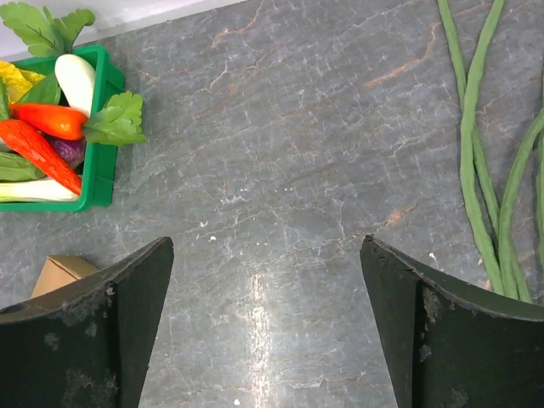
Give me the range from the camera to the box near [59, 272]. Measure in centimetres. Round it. Approximately 45 cm
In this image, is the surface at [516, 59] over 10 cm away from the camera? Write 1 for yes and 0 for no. 1
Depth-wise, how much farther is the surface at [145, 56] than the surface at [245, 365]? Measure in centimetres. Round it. Approximately 13 cm
